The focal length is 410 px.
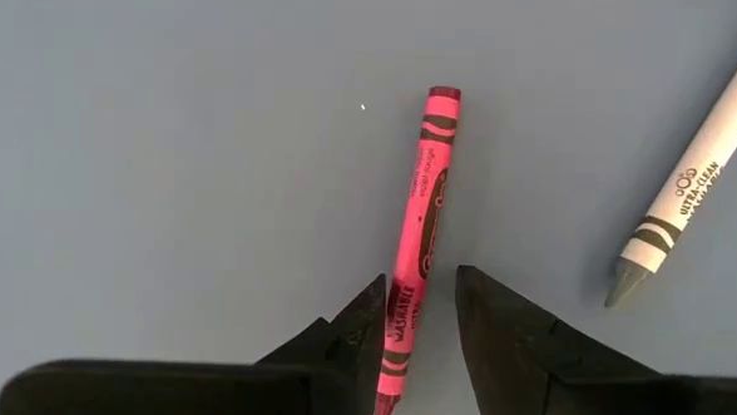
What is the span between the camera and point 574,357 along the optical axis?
6.0 centimetres

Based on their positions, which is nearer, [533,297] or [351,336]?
[351,336]

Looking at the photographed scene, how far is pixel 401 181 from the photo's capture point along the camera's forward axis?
0.111 meters

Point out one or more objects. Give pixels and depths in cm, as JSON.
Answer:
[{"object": "grey-white crayon", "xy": [693, 164], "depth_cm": 9.6}, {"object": "pink crayon", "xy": [421, 203], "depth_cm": 10.2}]

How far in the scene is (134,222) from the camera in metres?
0.124

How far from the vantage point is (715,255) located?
0.323 feet

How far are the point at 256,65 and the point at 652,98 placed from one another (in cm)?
10.5

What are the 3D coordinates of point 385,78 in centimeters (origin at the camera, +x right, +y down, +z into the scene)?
(0.5, -3.5, 11.1)

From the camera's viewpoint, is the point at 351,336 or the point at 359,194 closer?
the point at 351,336

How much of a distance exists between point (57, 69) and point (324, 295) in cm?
10.7

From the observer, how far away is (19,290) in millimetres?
131

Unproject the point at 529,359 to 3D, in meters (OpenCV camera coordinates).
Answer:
(0.026, 0.024, 0.064)

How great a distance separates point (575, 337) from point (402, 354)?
0.048m

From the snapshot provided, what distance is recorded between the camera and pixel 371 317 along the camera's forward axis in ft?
0.245

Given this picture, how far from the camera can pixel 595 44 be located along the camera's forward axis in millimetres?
102

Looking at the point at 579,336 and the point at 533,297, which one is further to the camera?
the point at 533,297

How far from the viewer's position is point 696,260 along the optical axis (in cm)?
9.9

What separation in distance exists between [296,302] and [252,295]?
1.3 cm
